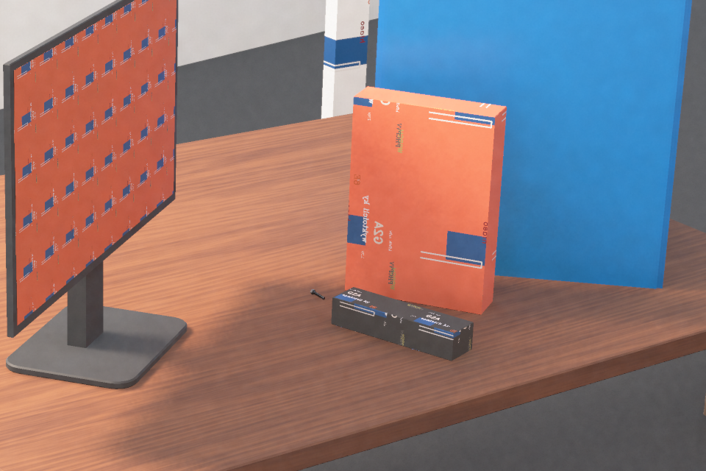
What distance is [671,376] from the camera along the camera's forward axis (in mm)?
4206

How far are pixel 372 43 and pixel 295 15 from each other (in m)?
0.262

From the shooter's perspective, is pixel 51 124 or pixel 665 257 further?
pixel 665 257

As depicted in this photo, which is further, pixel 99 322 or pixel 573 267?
pixel 573 267

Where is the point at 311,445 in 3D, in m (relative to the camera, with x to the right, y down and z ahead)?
(-0.048, 0.240, 2.357)

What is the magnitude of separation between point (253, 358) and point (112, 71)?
398 millimetres

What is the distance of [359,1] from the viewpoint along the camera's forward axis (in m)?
4.907

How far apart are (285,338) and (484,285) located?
0.284 metres

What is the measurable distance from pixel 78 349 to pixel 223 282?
0.319 metres

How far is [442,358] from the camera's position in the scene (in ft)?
8.540

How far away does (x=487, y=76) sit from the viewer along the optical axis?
2790 millimetres

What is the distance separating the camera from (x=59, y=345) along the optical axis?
2564 millimetres

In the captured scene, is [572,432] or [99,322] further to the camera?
[572,432]

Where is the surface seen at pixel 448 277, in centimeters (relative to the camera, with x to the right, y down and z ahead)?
(12.7, 5.6, 274.5)

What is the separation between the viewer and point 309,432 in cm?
238.5

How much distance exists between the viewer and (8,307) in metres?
2.303

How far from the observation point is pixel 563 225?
2.849 metres
